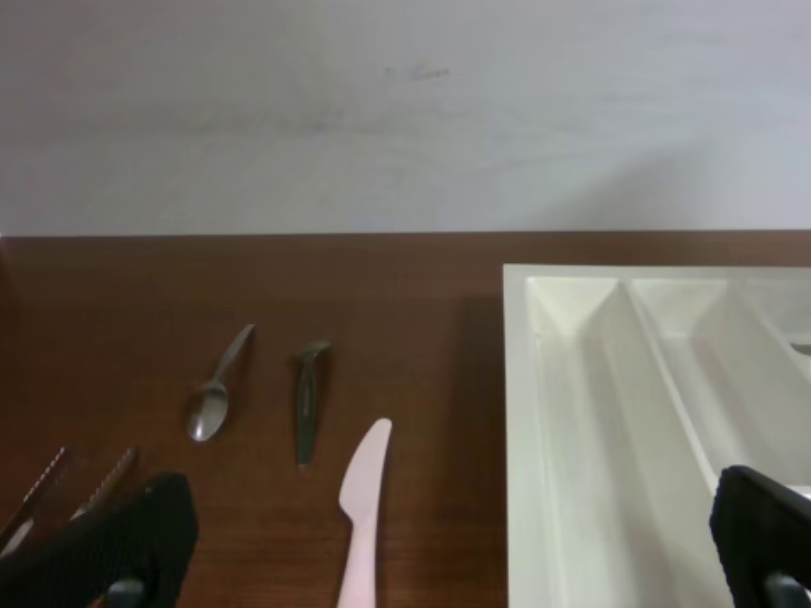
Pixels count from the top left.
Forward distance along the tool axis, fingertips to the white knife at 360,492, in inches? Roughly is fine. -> 6 inches
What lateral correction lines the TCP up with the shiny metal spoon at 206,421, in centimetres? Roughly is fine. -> left by 16 centimetres
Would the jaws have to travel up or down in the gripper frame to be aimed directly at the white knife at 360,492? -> down
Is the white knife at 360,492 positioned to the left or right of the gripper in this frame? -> left
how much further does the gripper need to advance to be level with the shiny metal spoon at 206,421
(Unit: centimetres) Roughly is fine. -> 21 centimetres
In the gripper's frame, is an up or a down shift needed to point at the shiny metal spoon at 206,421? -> down
